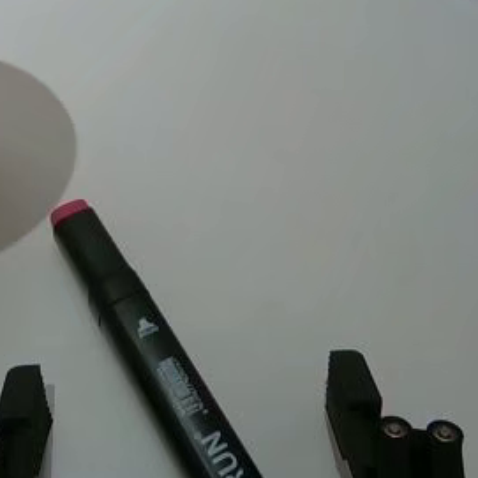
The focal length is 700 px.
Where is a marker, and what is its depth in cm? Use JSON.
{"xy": [214, 457], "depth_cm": 16.2}
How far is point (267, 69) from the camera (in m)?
0.26
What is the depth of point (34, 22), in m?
0.28
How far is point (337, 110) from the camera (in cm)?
25.3
